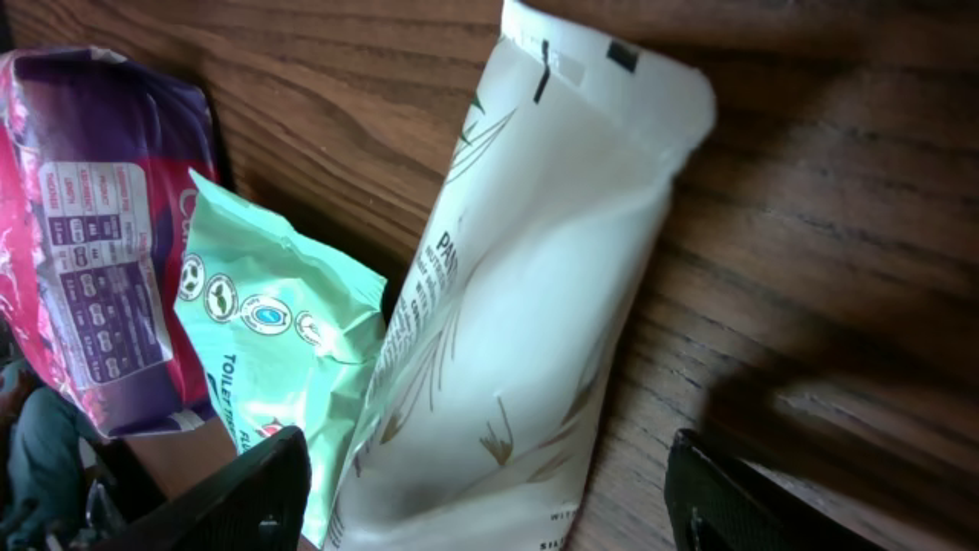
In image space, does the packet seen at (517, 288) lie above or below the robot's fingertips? above
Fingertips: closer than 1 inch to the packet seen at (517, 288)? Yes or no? no
